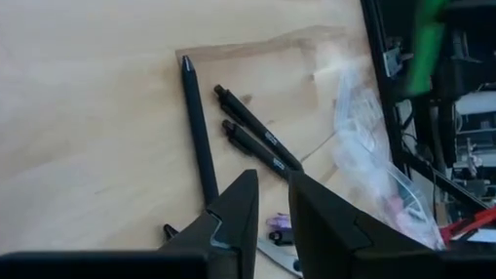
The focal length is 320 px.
Based on this wrist cam shot, is the black pen located at (233, 106) left of where the TCP is now? (yes/no) Answer: yes
Based on this wrist cam shot, is the dark pen located at (189, 76) left of where the TCP is now? (yes/no) Answer: yes
Gripper-frame vertical error to the dark pen located at (189, 76) in m? Answer: 0.016 metres up
